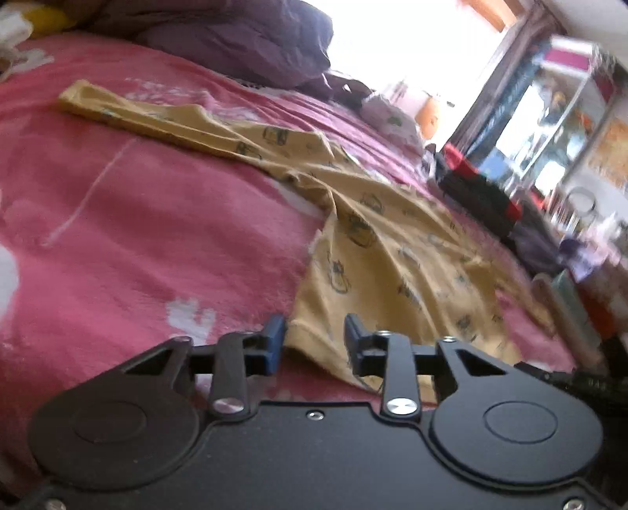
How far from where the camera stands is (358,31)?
102.44 inches

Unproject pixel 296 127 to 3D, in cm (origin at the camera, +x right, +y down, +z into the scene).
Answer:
(-2.9, -18.6, 40.2)

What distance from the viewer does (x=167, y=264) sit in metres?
0.151

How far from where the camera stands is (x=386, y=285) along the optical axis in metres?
0.225

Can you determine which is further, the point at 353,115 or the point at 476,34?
the point at 476,34

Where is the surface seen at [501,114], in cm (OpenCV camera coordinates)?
(146.4, -109.7, 177.7)

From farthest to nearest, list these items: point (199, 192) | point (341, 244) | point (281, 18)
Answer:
point (281, 18) → point (341, 244) → point (199, 192)

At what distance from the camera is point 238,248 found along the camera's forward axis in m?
0.186

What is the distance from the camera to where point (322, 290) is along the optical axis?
184 mm

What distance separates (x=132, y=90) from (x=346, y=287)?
33.7 centimetres

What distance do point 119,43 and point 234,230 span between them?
2.002ft

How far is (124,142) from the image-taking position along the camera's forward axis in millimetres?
189

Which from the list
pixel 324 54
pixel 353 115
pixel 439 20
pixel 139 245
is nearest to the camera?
pixel 139 245

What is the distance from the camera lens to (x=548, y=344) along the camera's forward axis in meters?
0.341

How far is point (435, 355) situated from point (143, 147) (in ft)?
0.803

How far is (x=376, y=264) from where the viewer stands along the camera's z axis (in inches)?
9.23

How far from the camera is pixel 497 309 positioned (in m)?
0.312

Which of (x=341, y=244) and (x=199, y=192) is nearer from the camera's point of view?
(x=199, y=192)

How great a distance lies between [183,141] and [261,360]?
21.2 cm

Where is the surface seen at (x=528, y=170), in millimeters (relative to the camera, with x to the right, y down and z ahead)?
(1373, -534, 1464)

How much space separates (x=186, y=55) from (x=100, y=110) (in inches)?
16.58

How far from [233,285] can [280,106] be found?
15.57 inches

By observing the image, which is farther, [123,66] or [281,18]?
[281,18]
